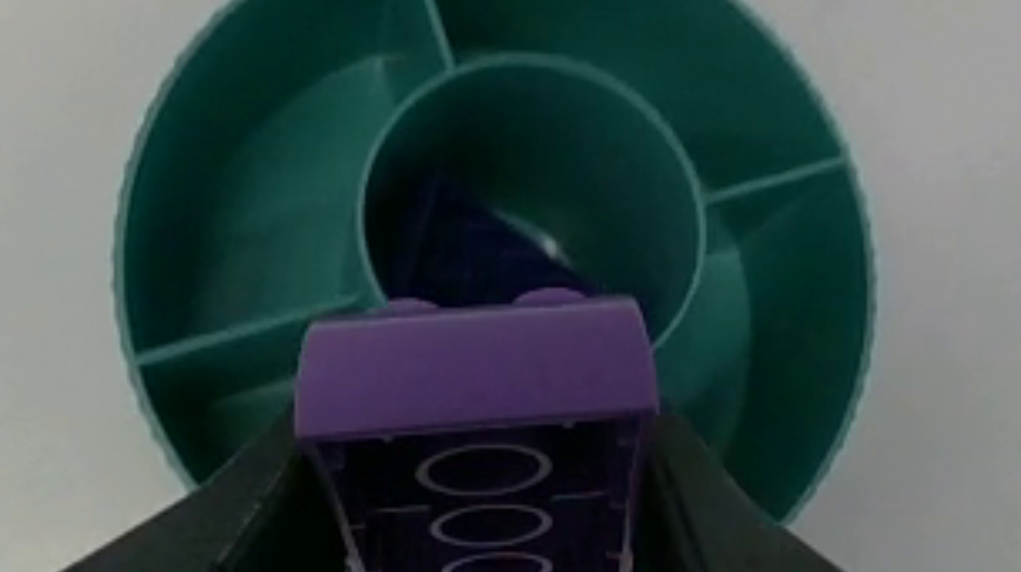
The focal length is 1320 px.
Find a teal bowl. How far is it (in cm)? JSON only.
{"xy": [232, 172], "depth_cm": 30.2}
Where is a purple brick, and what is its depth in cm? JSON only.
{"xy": [477, 456], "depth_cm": 12.8}
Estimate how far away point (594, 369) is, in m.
0.12
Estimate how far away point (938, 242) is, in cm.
37.2
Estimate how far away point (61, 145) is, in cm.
33.5
